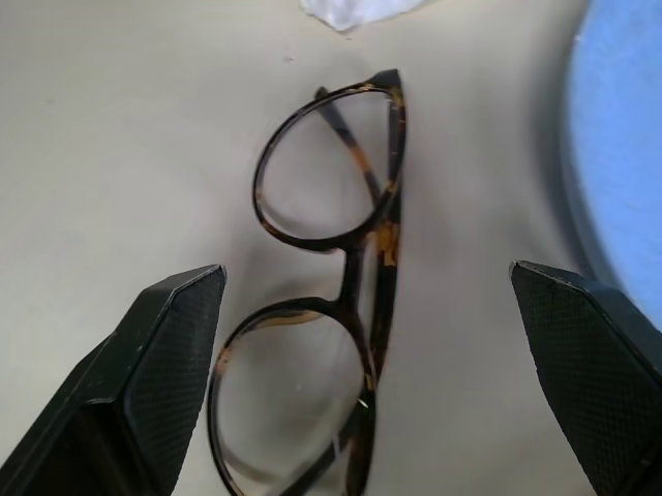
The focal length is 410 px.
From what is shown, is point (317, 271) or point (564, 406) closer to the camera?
point (564, 406)

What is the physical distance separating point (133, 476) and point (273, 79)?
122 mm

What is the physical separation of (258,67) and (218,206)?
0.172ft

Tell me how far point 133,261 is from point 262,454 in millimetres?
65

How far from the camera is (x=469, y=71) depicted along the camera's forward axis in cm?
14.3

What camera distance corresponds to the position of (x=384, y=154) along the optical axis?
0.438 feet

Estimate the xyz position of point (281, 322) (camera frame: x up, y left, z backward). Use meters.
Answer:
(-0.022, 0.013, -0.118)

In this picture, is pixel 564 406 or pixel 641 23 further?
pixel 641 23

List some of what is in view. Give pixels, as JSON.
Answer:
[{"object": "folded glasses", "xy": [353, 275]}]

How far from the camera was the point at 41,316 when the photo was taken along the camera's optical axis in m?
0.113

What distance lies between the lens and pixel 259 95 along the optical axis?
0.138m

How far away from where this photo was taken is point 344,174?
0.132 metres

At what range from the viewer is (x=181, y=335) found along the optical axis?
0.240 ft

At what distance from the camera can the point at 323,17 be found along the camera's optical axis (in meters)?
0.147

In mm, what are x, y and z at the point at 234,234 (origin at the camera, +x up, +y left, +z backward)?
(4, 28, -124)

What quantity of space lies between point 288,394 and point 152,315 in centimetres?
5.8

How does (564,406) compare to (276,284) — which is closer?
(564,406)

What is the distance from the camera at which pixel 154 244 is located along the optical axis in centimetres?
12.1
